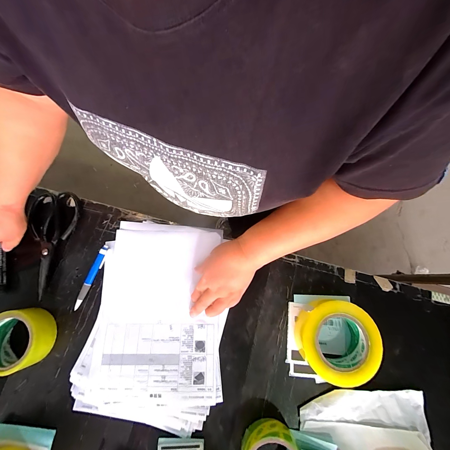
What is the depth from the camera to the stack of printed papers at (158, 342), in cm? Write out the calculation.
Opposite edges: (148, 222), (148, 425)
True size across the line of sight: about 37.4 cm
Size in the image = 425 - 222 = 203 px
Focal length: about 220 px
Depth = focal length * true size / size in the image = 220 * 37.4 / 203 = 40.5 cm
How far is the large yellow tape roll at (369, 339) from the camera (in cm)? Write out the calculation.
Opposite edges: (296, 343), (383, 343)
True size across the line of sight: about 14.7 cm
Size in the image = 383 - 296 = 87 px
Depth = focal length * true size / size in the image = 220 * 14.7 / 87 = 37.2 cm
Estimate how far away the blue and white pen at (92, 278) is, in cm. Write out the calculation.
Opposite edges: (112, 241), (73, 310)
True size across the line of sight: about 15.2 cm
Size in the image = sqrt((112 - 73)^2 + (310 - 241)^2) = 79 px
Depth = focal length * true size / size in the image = 220 * 15.2 / 79 = 42.3 cm
